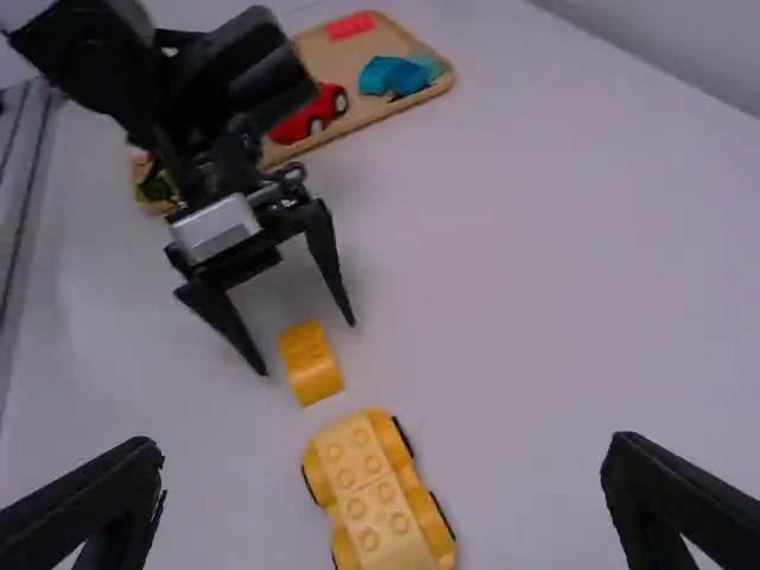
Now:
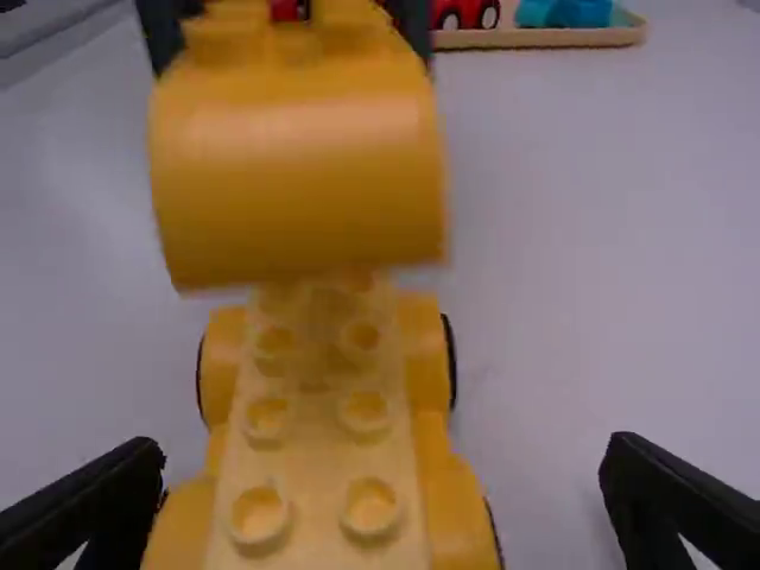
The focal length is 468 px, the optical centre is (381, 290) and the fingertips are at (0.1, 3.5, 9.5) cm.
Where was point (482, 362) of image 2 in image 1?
[420, 419]
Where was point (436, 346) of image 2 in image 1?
[395, 440]
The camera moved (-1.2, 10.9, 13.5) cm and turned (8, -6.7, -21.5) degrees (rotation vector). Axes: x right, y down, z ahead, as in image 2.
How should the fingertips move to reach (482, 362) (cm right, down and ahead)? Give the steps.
Match in image 1: (420, 419)
Lens distortion: small
Corrected for the turn = (420, 419) rotated by (-8, 6.7, 21.5) degrees = (412, 509)
Parallax in y = 509 - 362 = 147 px
Pixels from centre = 509 - 290 = 219 px
Depth = (focal length × move down - pixels from centre × move ahead) / parallax = (468 × 10.9 - 219 × 13.5) / 147 = (5101.2 - 2956.5) / 147 = 2144.7 / 147 = 14.6 cm
Right of the camera = (x - centre x) × depth / focal length = (482 - 381) × 14.6 / 468 = 3.2 cm
Down from the camera = (y - centre y) × depth / focal length = (362 - 290) × 14.6 / 468 = 2.2 cm
Offset = (right, down, depth) - fingertips = (3.2, 2.2, 14.6) - (0.1, 3.5, 9.5) = (3.1, -1.3, 5.1) cm
Between the fingers? no
